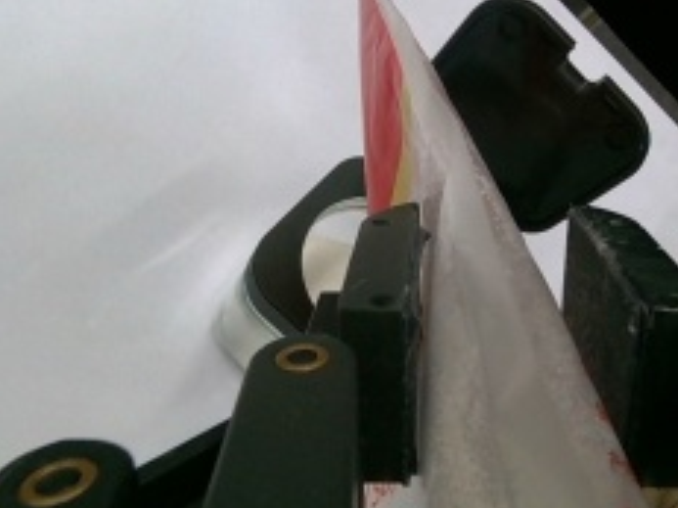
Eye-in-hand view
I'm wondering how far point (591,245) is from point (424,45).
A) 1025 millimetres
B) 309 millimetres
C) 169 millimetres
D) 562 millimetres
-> B)
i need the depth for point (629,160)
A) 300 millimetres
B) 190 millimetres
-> B)
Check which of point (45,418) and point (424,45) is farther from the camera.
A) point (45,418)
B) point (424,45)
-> B)
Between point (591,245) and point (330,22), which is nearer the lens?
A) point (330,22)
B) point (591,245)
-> B)
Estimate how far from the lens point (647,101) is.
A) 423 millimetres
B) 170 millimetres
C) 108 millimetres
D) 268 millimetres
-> A)
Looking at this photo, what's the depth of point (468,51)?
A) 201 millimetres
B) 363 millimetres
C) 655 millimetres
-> A)
